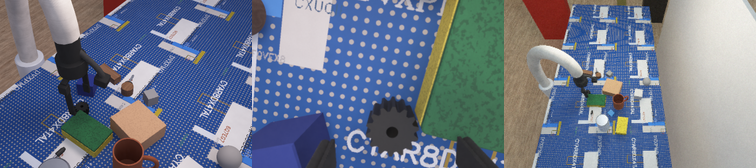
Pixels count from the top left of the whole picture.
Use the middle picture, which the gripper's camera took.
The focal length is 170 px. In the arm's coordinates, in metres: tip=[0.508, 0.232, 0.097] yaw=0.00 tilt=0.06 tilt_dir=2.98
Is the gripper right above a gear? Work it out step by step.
Gear: at (391, 119)
Going straight down, the gripper lands at: (394, 119)
Error right in the image ~ -0.002 m
Error up in the image ~ 0.011 m
Image right, in the arm's axes = (cos(yaw), sin(yaw)) = (cos(0.00), sin(0.00)) = (1.000, 0.000)
Image up, in the arm's axes = (-sin(yaw), cos(yaw)) = (0.000, 1.000)
Move = error right * image right + error up * image up = -0.002 * (1.000, 0.000) + 0.011 * (0.000, 1.000) = (-0.002, 0.011) m
Goal = tip + move = (0.508, 0.232) + (-0.002, 0.011) = (0.506, 0.243) m
Length of the move = sqrt((-0.002)**2 + 0.011**2) = 0.011 m
Lined up (within 0.02 m)? 0.011 < 0.02, so yes
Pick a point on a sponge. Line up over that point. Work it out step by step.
Sponge: at (492, 63)
Going straight down, the gripper lands at: (394, 119)
Error right in the image ~ 0.056 m
Error up in the image ~ 0.051 m
Image right, in the arm's axes = (cos(yaw), sin(yaw)) = (cos(0.00), sin(0.00)) = (1.000, 0.000)
Image up, in the arm's axes = (-sin(yaw), cos(yaw)) = (0.000, 1.000)
Move = error right * image right + error up * image up = 0.056 * (1.000, 0.000) + 0.051 * (0.000, 1.000) = (0.056, 0.051) m
Goal = tip + move = (0.508, 0.232) + (0.056, 0.051) = (0.564, 0.283) m
Length of the move = sqrt(0.056**2 + 0.051**2) = 0.076 m
Lined up before the move (within 0.02 m)? 0.076 >= 0.02, so no
